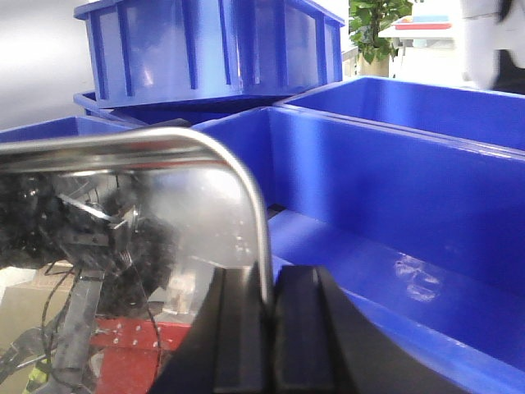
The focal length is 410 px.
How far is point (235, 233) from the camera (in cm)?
14.7
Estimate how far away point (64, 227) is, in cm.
18.2
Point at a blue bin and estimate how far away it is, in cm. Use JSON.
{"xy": [161, 51], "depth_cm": 62.6}
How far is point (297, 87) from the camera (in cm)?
66.5
